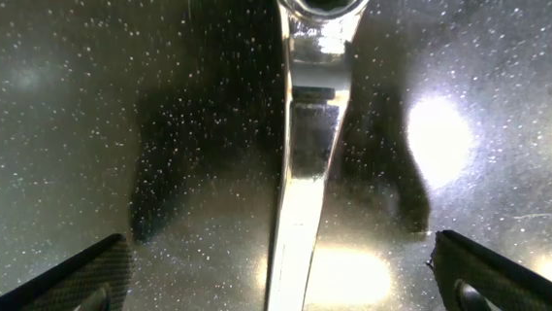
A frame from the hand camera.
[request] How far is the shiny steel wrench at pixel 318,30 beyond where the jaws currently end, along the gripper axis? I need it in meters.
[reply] ~0.005 m
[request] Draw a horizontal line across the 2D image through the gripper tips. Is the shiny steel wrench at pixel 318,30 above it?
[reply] yes
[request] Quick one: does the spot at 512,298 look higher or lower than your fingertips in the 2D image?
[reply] lower
